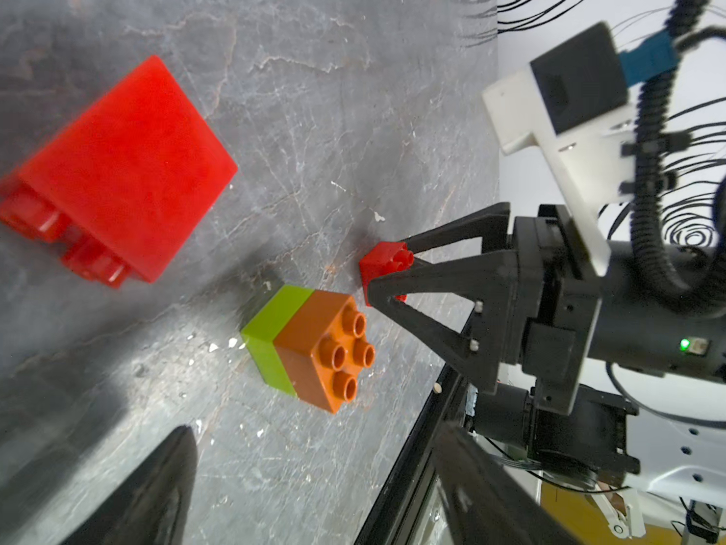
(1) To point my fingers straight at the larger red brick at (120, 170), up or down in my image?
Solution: up
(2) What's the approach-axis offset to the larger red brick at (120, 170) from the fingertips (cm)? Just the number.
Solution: 0.8
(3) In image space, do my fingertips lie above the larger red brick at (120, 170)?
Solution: no
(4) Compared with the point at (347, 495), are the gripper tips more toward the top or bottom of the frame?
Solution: top
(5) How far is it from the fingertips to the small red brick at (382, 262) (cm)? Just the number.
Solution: 12.4
